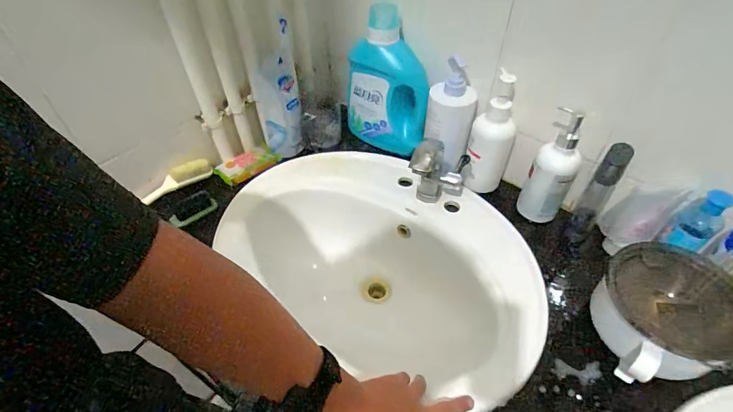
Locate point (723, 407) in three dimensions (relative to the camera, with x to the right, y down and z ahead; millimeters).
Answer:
(427, 242, 469)

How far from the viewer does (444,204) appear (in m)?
0.70

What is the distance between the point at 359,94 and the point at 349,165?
0.463ft

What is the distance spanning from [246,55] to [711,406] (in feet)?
2.77

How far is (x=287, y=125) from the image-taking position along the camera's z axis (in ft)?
2.52

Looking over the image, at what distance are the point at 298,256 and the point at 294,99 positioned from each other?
0.984 feet

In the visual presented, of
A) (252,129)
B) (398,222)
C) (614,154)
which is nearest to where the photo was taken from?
(614,154)

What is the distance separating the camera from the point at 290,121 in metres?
0.77

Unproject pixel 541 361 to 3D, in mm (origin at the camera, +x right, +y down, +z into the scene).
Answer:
(234, 208, 523)

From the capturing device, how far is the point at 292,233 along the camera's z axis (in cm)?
75.1

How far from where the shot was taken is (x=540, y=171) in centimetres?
62.0

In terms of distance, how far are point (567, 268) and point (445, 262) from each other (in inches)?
7.54

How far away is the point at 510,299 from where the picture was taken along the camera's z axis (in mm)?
575

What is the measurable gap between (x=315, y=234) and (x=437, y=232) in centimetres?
23.4

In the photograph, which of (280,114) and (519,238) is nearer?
(519,238)

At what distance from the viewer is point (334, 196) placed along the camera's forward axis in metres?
0.74

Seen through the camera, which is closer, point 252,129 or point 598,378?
point 598,378

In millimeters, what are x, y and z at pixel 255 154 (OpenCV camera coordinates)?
(-229, -107, 807)

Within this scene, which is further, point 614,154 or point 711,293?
point 614,154

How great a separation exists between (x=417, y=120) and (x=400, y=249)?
0.25m

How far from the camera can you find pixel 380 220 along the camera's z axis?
28.35 inches

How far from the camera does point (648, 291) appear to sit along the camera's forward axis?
498 mm

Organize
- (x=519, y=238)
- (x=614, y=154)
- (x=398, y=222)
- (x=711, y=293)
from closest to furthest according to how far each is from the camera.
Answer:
1. (x=711, y=293)
2. (x=614, y=154)
3. (x=519, y=238)
4. (x=398, y=222)
